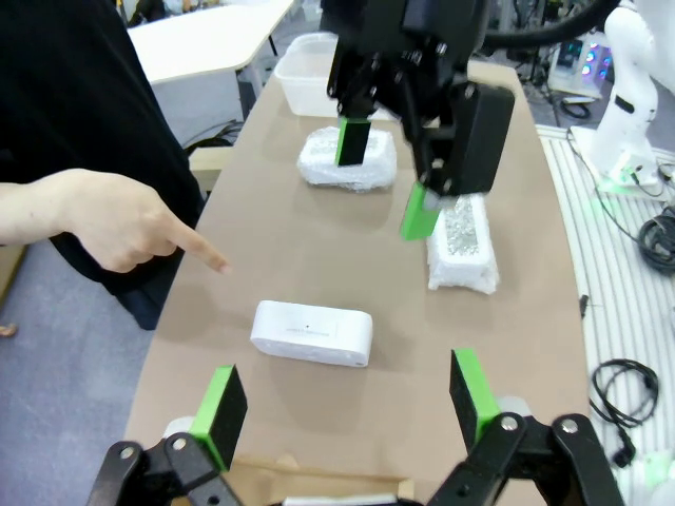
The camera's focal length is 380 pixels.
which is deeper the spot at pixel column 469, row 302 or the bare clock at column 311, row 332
the spot at pixel column 469, row 302

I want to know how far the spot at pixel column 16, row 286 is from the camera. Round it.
approx. 170 cm

